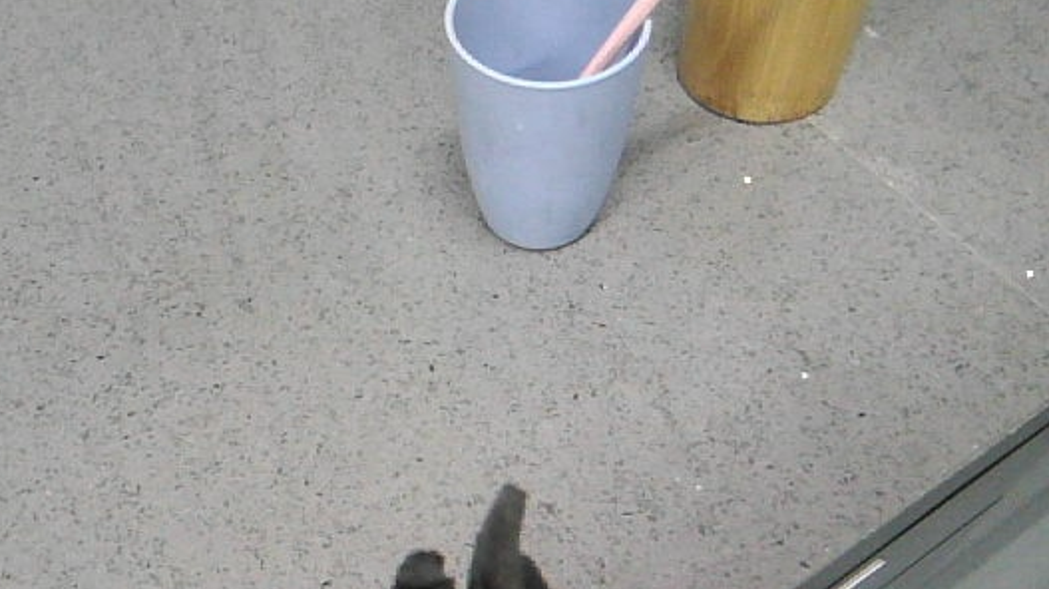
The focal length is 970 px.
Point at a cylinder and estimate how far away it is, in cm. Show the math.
Position in the image: (767, 42)
Endpoints: (681, 45), (852, 45)
Size in the image = 852 - 681 = 171 px
Real size: about 7.9 cm
Distance from the camera = focal length * real size / size in the image = 970 * 7.9 / 171 = 44.8 cm
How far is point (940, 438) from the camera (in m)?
0.39
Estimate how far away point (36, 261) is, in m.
0.45
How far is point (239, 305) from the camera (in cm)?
43.6
